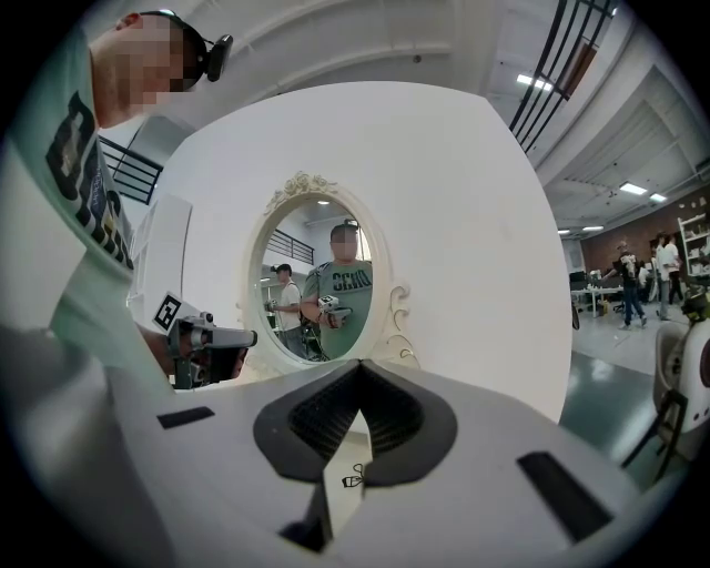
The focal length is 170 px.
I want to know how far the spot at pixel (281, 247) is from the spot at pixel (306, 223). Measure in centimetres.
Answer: 13.7 cm
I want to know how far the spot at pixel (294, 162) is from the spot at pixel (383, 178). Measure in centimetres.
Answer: 38.4 cm
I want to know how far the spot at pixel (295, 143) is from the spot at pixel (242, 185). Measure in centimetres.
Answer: 32.8 cm
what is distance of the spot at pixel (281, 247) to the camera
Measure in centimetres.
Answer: 60.5 cm
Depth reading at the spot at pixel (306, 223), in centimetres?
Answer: 58.7 cm
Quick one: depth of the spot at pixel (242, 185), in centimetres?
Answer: 66.0 cm
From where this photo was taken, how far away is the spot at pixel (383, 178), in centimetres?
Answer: 48.6 cm
